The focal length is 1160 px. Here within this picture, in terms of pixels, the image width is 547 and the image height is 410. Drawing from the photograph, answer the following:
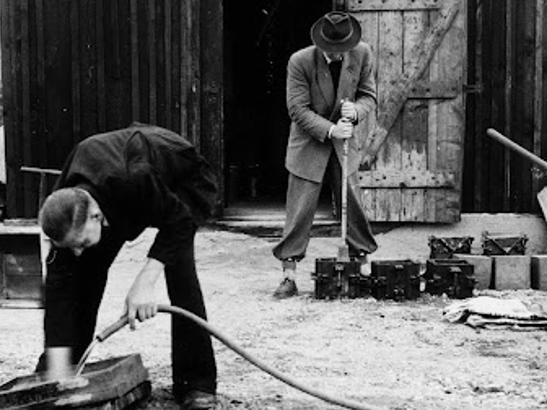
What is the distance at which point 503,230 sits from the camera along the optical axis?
1183cm

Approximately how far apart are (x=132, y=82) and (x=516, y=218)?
417cm

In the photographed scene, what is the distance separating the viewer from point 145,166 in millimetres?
4926

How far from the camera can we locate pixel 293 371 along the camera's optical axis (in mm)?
6611

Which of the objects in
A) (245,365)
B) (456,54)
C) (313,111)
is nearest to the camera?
(245,365)

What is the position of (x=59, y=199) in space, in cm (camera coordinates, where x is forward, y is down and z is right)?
(456, -2, -85)

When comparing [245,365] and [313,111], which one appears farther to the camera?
[313,111]

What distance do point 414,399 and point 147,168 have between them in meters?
2.02

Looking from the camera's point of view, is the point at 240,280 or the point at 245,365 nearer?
the point at 245,365

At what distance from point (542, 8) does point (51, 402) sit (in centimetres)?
820

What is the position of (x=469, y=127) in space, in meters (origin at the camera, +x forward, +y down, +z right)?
(11.89, -0.78, 1.98)

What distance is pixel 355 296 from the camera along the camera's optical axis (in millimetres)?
9089

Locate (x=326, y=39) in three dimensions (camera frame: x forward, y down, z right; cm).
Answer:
(915, -130, 41)

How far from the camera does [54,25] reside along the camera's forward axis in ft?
39.5

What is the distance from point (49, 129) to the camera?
39.8ft

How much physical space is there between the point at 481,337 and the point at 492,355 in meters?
0.54

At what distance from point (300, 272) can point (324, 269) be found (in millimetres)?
1459

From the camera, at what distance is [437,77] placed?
37.9 ft

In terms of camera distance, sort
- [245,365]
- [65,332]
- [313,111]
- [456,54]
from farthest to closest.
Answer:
[456,54], [313,111], [245,365], [65,332]

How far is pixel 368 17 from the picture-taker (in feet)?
38.1

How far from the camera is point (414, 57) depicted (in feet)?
37.8

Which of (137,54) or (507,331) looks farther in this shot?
(137,54)

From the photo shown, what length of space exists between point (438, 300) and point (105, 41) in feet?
16.0
